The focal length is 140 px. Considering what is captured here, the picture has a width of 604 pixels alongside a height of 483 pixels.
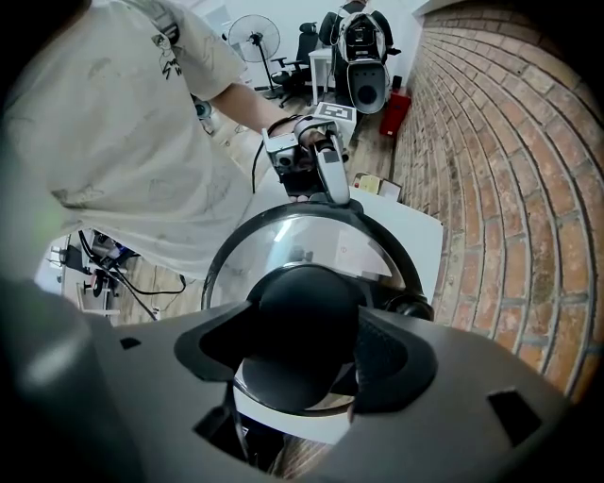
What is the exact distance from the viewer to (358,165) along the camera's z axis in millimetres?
1309

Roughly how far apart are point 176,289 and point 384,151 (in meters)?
2.721

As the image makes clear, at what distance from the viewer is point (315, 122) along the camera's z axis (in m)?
0.165

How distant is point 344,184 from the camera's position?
0.529 ft

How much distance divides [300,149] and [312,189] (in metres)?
0.066

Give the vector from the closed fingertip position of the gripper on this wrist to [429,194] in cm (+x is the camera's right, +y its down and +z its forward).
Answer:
(55.9, -23.8, 37.4)

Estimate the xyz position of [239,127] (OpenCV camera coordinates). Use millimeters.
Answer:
(-939, -1647, 1727)

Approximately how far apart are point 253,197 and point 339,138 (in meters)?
0.345

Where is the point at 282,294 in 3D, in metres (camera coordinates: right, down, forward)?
(-0.013, 0.039, 0.093)

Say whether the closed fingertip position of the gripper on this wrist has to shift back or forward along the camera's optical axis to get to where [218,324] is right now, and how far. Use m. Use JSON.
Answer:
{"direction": "back", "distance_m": 0.044}

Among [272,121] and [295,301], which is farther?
[272,121]

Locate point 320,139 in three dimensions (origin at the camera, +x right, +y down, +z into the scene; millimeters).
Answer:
(26, -139, 177)

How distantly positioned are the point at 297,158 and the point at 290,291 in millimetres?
196

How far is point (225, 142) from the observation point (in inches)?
65.54

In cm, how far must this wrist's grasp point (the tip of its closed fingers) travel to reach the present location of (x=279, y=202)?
36.6

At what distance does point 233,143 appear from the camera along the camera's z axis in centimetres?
163.1

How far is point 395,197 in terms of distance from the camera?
75.9cm

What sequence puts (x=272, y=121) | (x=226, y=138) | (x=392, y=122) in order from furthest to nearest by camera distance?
(x=226, y=138)
(x=392, y=122)
(x=272, y=121)

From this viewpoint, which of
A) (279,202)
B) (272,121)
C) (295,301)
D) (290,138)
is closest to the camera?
(295,301)

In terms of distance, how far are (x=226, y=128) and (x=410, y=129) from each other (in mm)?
2415

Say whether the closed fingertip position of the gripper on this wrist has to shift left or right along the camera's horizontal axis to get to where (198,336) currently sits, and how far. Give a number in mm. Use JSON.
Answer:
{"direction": "left", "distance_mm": 41}

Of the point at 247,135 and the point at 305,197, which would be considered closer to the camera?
the point at 305,197

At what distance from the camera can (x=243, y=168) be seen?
1.455 m

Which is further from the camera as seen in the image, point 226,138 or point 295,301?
point 226,138

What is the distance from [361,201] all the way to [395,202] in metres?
0.107

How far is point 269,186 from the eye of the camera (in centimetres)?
45.1

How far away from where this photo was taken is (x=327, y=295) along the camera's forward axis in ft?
0.298
